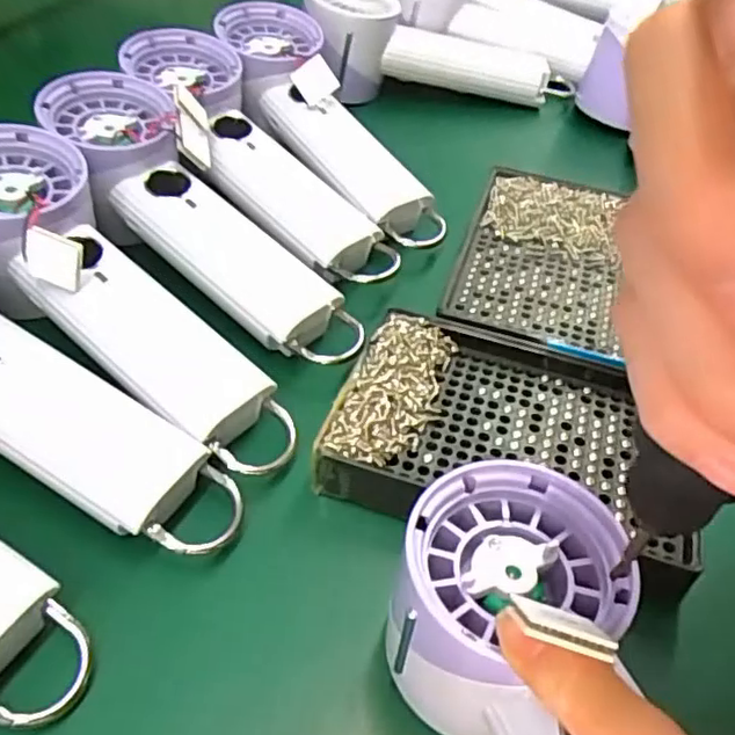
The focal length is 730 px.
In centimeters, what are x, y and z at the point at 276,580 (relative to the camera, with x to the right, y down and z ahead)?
(-3.3, 7.7, 26.3)

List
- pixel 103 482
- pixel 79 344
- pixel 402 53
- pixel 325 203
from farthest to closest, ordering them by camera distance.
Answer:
pixel 402 53 > pixel 325 203 > pixel 79 344 > pixel 103 482

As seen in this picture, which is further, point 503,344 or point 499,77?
point 499,77

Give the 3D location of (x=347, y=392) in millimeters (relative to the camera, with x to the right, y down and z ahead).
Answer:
(-8, 10, 279)

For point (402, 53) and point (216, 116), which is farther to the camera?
point (402, 53)

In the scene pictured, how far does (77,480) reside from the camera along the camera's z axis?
0.808ft

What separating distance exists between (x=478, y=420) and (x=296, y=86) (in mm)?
231

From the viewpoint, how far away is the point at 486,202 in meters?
0.395

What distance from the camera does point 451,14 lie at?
52.0cm

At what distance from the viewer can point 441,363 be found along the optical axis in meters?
0.307

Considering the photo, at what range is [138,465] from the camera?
25.3cm

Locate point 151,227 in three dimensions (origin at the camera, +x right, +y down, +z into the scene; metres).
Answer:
(-0.099, -0.064, 0.333)

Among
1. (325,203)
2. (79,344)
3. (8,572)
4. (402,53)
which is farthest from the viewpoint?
(402,53)

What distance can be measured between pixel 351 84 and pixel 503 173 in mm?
146

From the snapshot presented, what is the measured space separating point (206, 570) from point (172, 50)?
0.293 metres

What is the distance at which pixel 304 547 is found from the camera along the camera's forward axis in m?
0.269

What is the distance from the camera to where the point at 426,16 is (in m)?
0.510

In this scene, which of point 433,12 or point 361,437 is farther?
point 433,12

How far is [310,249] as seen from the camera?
35.2 cm

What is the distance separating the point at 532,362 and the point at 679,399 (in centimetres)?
18.4

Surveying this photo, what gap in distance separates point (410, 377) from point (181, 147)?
6.14 inches

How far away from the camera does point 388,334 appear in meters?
0.304

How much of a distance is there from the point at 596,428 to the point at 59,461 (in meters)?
0.202
